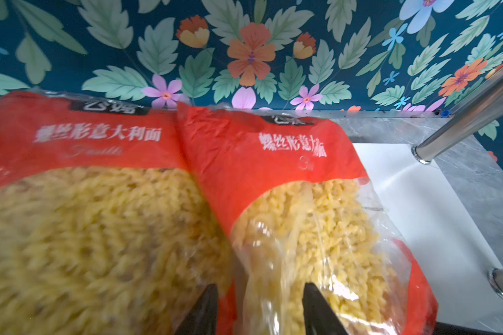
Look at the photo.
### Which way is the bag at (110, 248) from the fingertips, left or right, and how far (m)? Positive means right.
-0.083

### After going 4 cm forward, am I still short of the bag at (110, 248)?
No.

